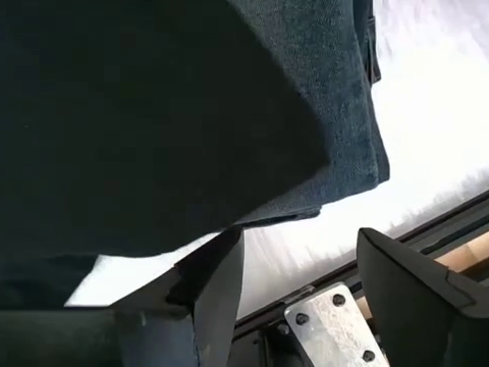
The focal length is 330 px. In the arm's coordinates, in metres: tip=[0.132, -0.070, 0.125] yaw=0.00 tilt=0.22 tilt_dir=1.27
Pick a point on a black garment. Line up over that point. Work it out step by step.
Black garment: at (129, 127)
Spot straight below the gripper: (281, 204)
Offset right in the image ≈ -0.072 m
Offset up in the image ≈ 0.037 m
Image right, in the arm's axes = (cos(yaw), sin(yaw)) = (cos(0.00), sin(0.00)) = (1.000, 0.000)
Image up, in the arm's axes = (-sin(yaw), cos(yaw)) = (0.000, 1.000)
Move = offset right × image right + offset up × image up = -0.072 × (1.000, 0.000) + 0.037 × (0.000, 1.000) = (-0.072, 0.037) m
Goal = tip + move = (0.132, -0.070) + (-0.072, 0.037) = (0.060, -0.033) m
Length of the move = √((-0.072)² + 0.037²) = 0.081 m
Lined up already (within 0.02 m)? 0.081 ≥ 0.02, so no
